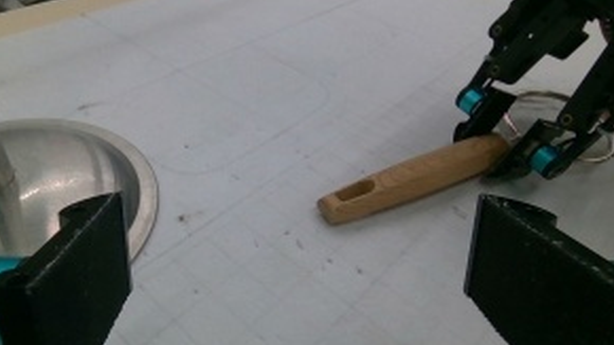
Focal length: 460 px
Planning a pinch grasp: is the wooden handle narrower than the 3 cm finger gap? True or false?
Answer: True.
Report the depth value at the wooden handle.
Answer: 23.8 cm.
